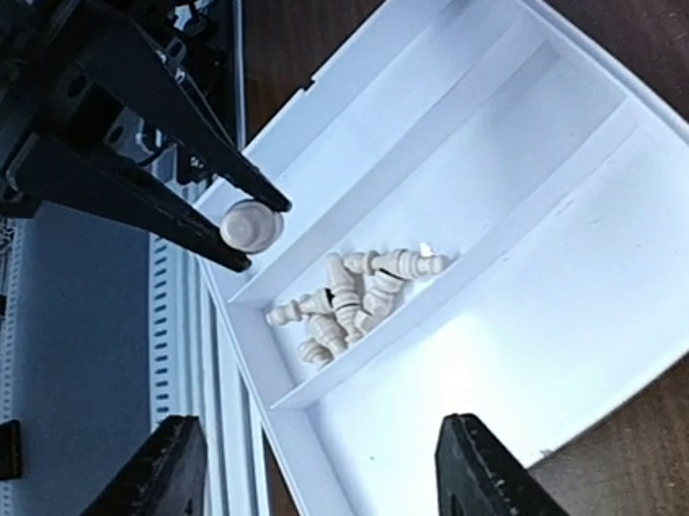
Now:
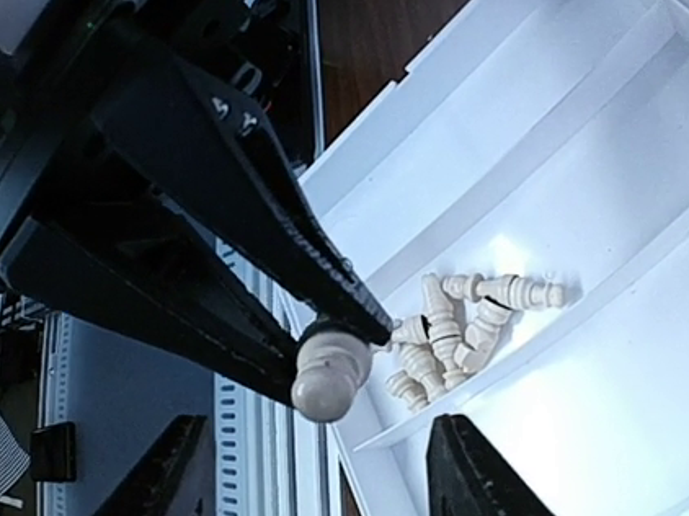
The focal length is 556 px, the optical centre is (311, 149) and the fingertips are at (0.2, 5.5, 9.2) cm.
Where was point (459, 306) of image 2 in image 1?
[359, 279]
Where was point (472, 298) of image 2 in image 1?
[369, 271]
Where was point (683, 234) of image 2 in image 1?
[545, 207]
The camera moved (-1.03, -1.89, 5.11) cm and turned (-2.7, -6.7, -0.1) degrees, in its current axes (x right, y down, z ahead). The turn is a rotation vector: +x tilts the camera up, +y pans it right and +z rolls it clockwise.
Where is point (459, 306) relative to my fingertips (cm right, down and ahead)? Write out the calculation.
Match in image 1: (359, 279)
Lens distortion: too large to triangulate
Estimated depth ≈ 27.2 cm
Right of the camera ≈ 7.6 cm
Down from the camera ≈ 8.1 cm
Offset = (right, down, depth) - fingertips = (7.6, 8.1, 27.2) - (0.2, 5.5, 9.2) = (7.4, 2.6, 18.0) cm
Between the fingers? no
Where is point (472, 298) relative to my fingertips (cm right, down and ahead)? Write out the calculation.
Match in image 1: (369, 271)
Lens distortion: too large to triangulate
Estimated depth ≈ 26.4 cm
Right of the camera ≈ 8.1 cm
Down from the camera ≈ 7.5 cm
Offset = (right, down, depth) - fingertips = (8.1, 7.5, 26.4) - (0.2, 5.5, 9.2) = (7.9, 2.0, 17.2) cm
Between the fingers? no
